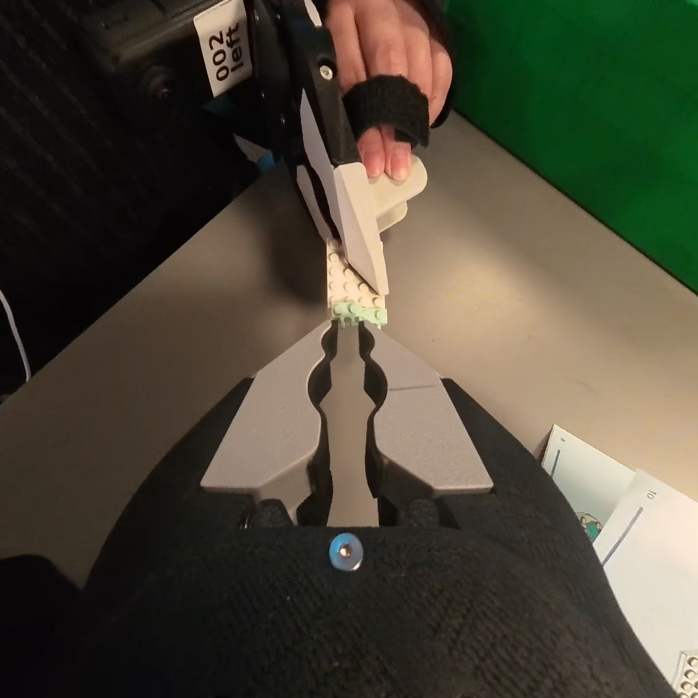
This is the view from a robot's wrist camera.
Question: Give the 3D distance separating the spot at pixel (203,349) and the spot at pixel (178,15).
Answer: 16.7 cm.

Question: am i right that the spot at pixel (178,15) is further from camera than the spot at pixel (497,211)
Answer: Nope.

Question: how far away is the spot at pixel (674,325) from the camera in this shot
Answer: 19.1 cm.

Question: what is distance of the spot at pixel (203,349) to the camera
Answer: 19.3 cm.

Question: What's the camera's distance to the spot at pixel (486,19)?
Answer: 17.4 cm.

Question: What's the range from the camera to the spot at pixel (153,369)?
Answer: 19.0 cm.

